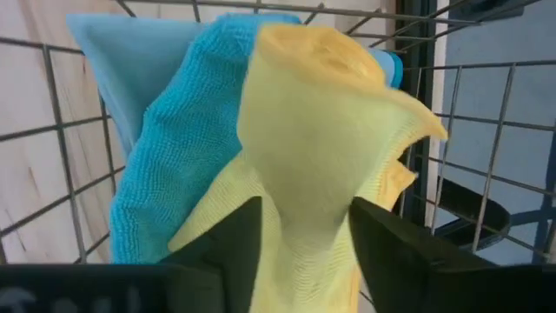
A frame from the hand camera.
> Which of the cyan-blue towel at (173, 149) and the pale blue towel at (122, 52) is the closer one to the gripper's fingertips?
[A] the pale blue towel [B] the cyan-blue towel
B
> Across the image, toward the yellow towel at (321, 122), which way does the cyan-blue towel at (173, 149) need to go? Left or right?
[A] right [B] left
A
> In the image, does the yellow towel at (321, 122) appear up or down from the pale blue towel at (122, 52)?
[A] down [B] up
A
